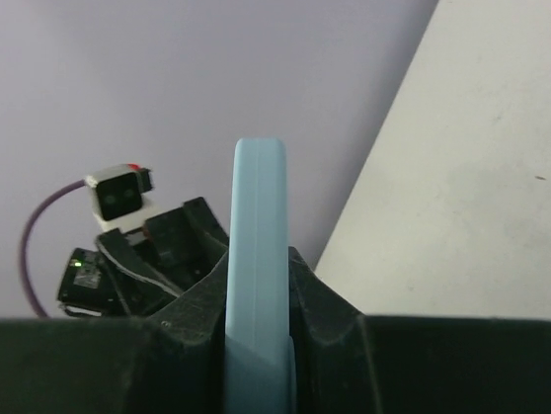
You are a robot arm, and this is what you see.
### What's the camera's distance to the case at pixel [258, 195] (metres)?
0.094 metres.

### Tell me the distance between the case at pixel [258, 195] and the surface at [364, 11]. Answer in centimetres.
82.8 centimetres.

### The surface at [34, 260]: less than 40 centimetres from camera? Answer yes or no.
No.

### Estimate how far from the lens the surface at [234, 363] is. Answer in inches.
2.9 inches.

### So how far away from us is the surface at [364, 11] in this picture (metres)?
0.794 metres.

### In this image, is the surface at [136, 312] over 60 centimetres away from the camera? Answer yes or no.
No.

